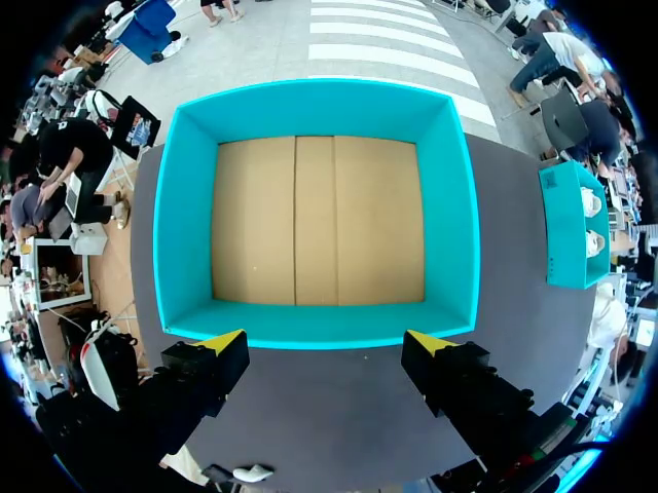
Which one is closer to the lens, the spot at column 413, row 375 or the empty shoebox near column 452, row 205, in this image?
spot at column 413, row 375
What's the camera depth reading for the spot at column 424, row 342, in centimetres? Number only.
8.7
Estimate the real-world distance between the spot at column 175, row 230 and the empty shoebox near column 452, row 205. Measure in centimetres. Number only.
36.0
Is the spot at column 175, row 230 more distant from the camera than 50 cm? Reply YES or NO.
NO
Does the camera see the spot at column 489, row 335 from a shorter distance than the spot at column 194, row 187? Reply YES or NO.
NO
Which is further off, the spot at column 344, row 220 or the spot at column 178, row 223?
spot at column 344, row 220
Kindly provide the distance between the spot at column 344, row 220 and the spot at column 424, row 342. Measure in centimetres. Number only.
26.3
